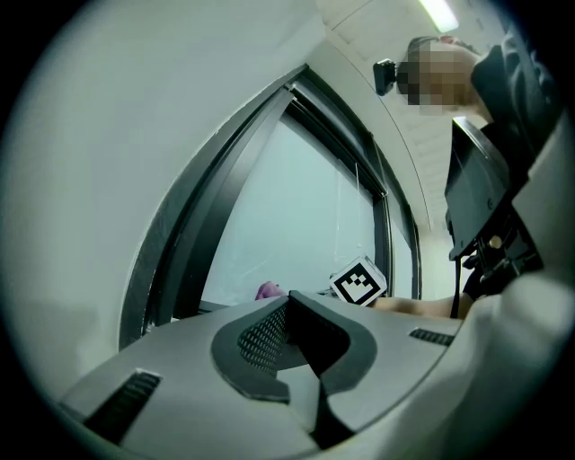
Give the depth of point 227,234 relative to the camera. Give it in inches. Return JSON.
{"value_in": 11.0}
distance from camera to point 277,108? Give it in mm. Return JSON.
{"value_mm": 325}
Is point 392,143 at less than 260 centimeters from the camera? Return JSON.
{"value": true}
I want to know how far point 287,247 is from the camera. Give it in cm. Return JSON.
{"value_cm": 36.3}
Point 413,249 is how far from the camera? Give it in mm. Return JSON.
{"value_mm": 1702}
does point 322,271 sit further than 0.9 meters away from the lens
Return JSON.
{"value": false}
